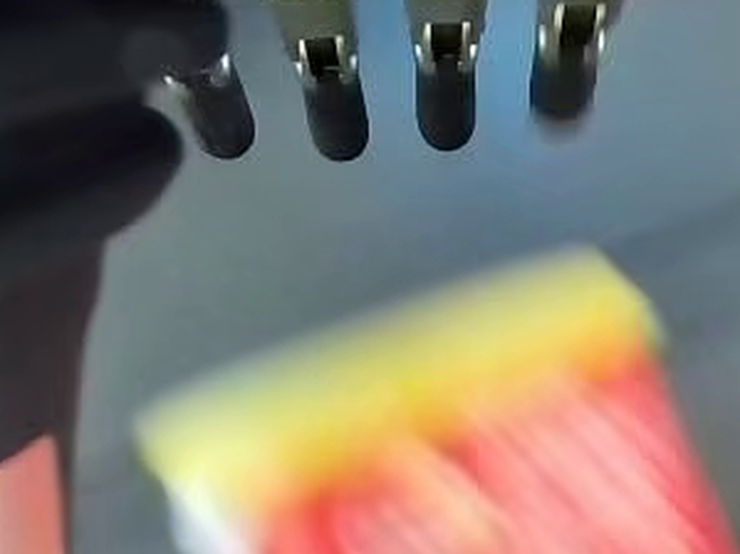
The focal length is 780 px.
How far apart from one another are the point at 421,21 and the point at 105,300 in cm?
27.6

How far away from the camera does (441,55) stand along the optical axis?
0.526 ft

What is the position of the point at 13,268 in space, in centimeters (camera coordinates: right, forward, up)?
(-2.4, 5.6, 0.1)

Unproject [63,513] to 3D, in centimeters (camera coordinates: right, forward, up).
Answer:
(-3.0, 8.2, -2.3)

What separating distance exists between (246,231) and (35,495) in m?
0.28

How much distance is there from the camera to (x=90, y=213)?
5.8cm

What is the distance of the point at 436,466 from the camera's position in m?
0.12

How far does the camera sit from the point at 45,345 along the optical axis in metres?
0.06

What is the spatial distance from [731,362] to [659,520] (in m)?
0.19

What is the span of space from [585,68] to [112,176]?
0.12 metres

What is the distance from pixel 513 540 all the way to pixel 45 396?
0.229 ft

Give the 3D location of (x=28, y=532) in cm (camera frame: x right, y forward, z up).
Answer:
(-2.9, 7.3, -2.2)

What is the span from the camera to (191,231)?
14.23 inches

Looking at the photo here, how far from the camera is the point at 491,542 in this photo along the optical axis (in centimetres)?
11.2

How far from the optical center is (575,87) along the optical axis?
0.15 meters

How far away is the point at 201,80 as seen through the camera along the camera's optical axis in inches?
6.30

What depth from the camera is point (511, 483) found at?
111 millimetres
